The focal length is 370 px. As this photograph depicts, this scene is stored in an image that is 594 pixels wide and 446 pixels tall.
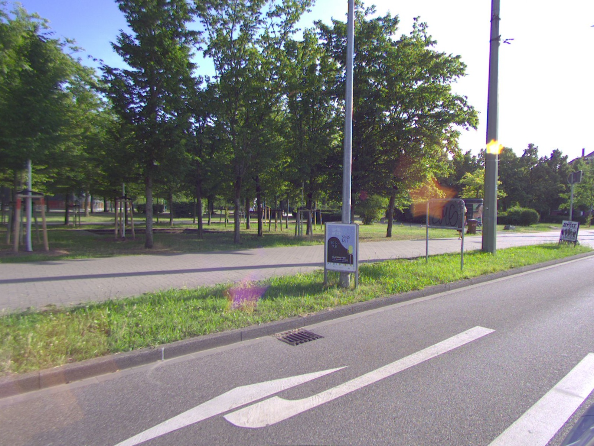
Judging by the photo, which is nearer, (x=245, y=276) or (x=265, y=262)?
(x=245, y=276)

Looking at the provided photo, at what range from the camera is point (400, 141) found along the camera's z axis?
629 inches

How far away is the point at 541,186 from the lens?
193 feet

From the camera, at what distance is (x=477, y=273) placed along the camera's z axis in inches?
342

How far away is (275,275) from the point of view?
279 inches

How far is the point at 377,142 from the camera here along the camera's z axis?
1713 cm

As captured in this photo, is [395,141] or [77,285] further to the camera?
[395,141]

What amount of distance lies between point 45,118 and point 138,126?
208 cm

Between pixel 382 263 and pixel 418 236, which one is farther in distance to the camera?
pixel 418 236

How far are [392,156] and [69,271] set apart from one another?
16.4 m

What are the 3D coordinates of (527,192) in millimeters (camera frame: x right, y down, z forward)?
(37298, -4779, 58194)

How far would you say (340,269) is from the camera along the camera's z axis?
22.8 ft

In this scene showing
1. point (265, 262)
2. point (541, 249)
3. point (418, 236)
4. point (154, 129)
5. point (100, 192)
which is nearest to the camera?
point (265, 262)

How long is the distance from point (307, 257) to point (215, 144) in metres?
7.90

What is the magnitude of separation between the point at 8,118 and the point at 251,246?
6.97 metres

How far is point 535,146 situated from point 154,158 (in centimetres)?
6804

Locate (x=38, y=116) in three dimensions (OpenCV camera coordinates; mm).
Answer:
(-6303, -2497, 9209)

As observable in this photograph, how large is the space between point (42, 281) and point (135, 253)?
3.47m

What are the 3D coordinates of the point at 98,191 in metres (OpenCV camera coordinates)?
(-13.05, -2.00, 24.70)

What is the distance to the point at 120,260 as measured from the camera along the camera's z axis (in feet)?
28.2

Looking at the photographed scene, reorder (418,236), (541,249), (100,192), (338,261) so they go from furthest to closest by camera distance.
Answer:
(100,192), (418,236), (541,249), (338,261)

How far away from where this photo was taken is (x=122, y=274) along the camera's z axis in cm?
708

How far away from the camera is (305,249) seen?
38.2 ft
